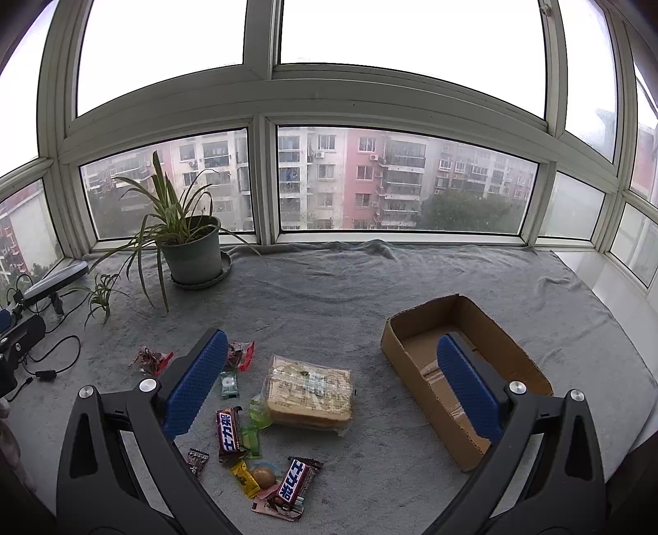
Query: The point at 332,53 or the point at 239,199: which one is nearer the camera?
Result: The point at 332,53.
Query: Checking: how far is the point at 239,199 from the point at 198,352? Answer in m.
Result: 0.603 meters.
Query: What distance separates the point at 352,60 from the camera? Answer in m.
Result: 0.464 meters.
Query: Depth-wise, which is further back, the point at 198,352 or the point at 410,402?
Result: The point at 410,402.
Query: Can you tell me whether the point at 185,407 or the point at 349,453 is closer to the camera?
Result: The point at 185,407.
